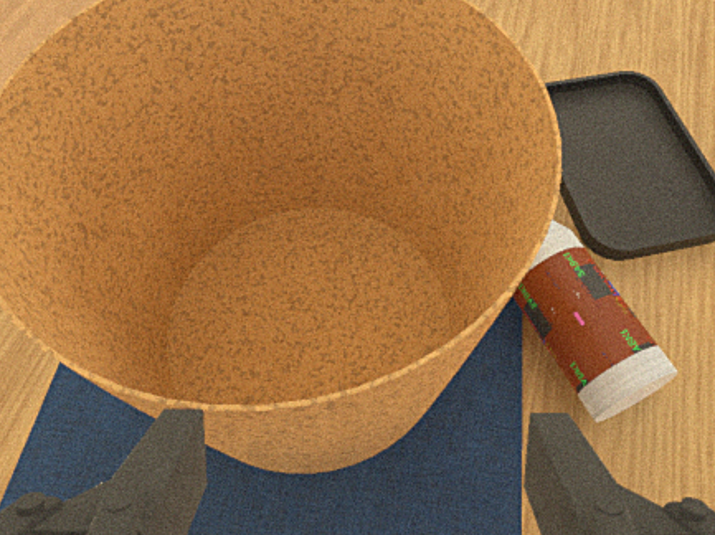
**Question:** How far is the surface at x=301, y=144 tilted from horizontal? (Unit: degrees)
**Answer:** 83 degrees

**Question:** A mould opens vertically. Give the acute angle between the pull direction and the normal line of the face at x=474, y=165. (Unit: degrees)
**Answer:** 83 degrees

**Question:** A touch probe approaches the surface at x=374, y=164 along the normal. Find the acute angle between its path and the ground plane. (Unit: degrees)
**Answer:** 7 degrees

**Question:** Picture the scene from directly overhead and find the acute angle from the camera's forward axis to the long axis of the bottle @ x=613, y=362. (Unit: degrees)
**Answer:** 23 degrees

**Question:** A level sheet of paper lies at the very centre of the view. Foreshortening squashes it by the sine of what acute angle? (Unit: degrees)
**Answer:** 61 degrees

